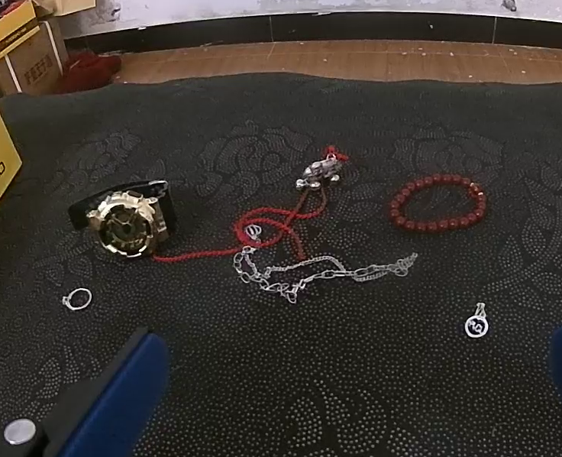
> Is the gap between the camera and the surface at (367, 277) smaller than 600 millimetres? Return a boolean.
True
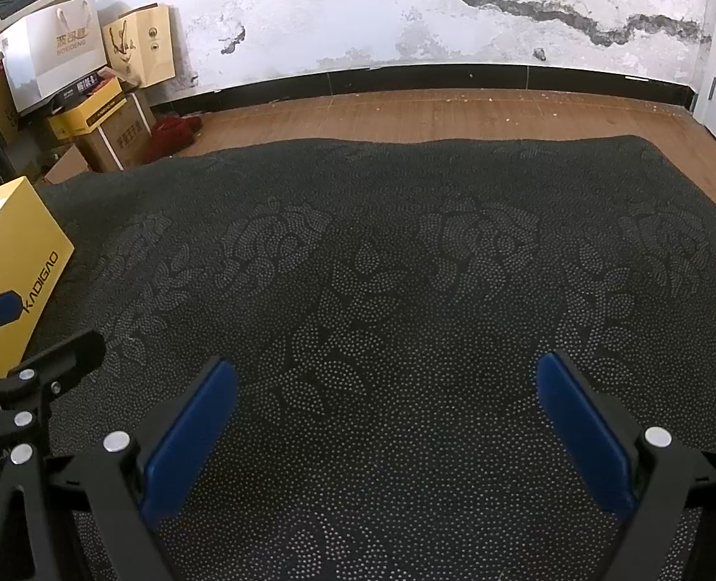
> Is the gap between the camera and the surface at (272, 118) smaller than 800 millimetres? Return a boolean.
False
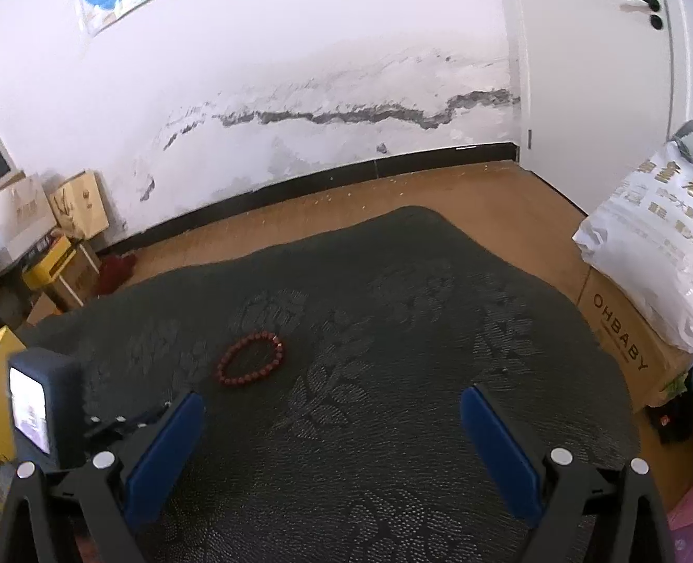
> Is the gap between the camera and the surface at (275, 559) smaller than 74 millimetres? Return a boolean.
False
